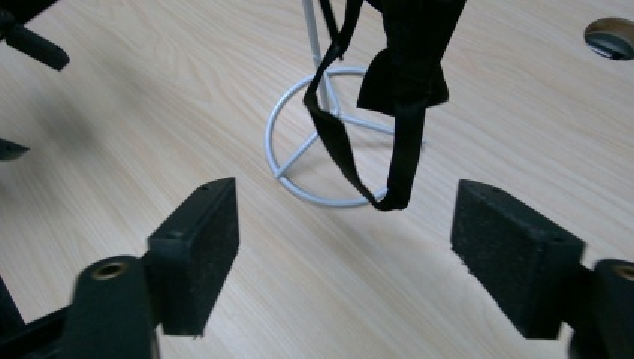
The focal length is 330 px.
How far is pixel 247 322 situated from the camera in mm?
236

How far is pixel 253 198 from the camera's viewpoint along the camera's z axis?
0.27 meters

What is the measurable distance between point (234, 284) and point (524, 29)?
1.110ft

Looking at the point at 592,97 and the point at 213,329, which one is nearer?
the point at 213,329

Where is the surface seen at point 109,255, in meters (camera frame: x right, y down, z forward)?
(-0.175, 0.064, 0.273)

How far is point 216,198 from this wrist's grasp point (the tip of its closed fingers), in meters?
0.04

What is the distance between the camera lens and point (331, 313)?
230 mm

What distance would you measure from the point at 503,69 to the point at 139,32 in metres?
0.39

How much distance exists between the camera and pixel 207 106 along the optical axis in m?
0.32

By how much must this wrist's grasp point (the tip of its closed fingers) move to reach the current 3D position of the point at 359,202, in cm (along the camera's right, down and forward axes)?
(2.5, 1.2, 14.0)

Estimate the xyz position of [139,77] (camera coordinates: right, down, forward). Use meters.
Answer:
(-0.191, -0.110, 0.349)

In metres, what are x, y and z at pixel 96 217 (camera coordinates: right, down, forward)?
(-0.197, 0.035, 0.290)

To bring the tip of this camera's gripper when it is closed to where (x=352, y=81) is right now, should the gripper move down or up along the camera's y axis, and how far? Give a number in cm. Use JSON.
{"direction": "up", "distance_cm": 9.7}

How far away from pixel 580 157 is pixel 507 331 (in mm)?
142

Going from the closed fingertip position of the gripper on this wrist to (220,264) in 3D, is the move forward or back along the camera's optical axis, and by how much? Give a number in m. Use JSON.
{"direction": "back", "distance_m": 0.029}

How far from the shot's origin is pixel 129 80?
0.35 m

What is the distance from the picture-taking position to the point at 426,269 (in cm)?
23.0

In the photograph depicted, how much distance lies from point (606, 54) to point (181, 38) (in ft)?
1.35

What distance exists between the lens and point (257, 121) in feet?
0.99

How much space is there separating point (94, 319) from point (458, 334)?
221 mm

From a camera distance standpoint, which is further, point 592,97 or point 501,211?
point 592,97

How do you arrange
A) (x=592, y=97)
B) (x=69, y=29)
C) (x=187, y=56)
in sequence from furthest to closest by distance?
(x=69, y=29) > (x=187, y=56) > (x=592, y=97)

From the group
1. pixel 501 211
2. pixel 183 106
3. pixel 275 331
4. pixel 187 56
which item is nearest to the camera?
pixel 501 211

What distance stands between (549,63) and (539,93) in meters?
0.03

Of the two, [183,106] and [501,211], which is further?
[183,106]

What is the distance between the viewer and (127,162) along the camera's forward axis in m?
0.31

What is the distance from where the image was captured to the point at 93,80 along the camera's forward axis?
0.36 m
